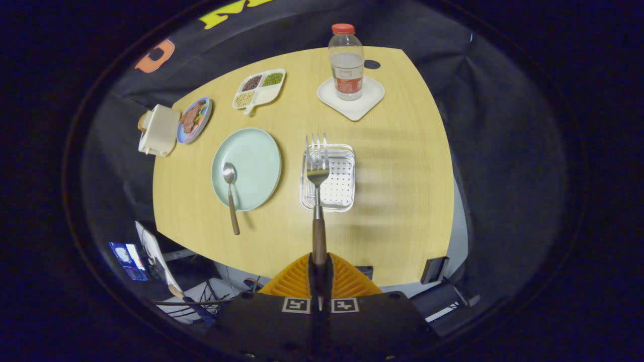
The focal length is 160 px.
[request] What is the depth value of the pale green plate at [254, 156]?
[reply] About 13.5 inches.
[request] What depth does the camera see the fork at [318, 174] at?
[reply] About 6.7 inches.
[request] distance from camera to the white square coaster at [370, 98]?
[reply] About 12.6 inches.
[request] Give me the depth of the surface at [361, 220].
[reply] About 12.0 inches.
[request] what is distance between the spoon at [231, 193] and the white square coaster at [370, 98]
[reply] About 16.2 inches.
